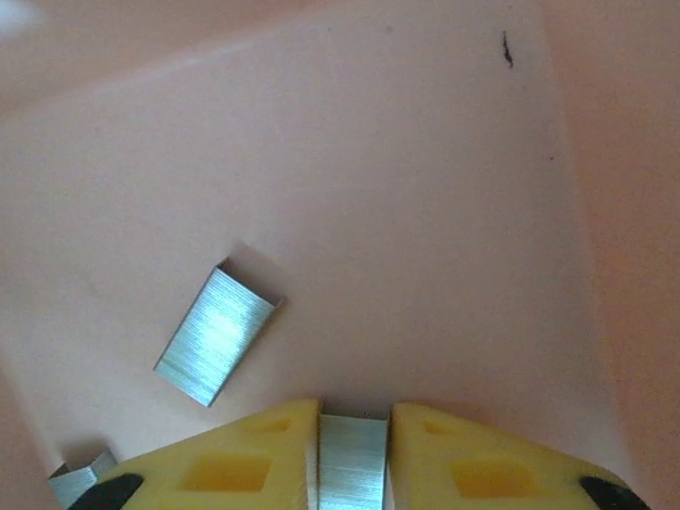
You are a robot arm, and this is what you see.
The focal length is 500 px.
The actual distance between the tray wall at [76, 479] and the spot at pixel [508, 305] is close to 9 cm.
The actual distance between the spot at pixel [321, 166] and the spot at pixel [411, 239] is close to 2 cm.
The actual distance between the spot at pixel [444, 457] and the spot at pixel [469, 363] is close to 2 cm.
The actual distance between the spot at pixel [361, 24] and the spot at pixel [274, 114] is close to 2 cm.
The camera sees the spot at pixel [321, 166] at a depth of 8 cm.
